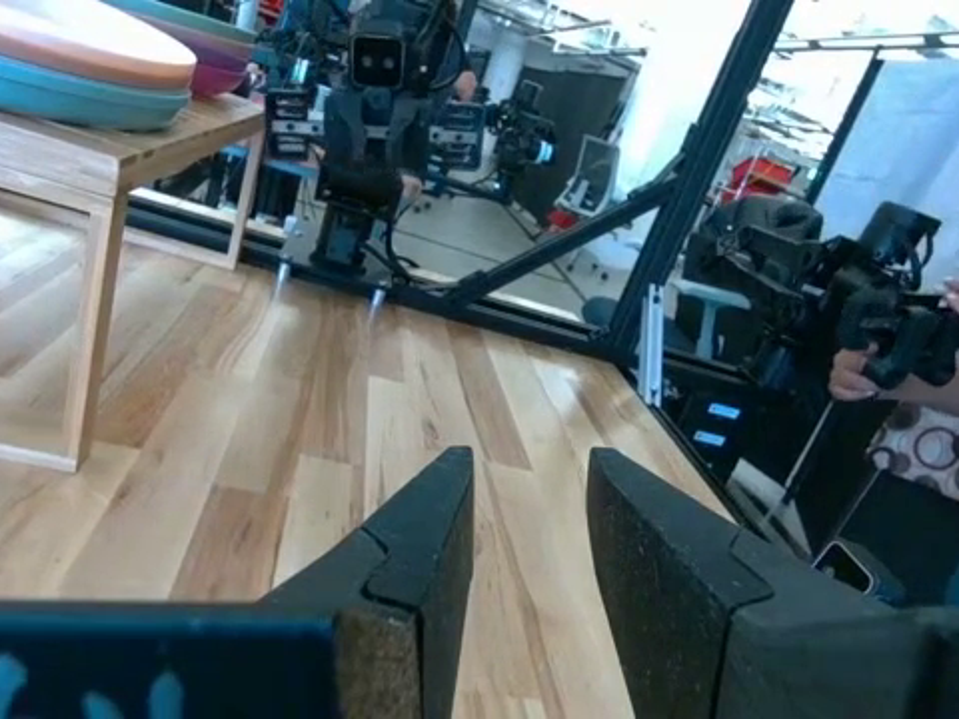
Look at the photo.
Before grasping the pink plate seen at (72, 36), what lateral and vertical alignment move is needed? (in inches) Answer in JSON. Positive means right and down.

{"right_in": -7.5, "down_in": -3.8}

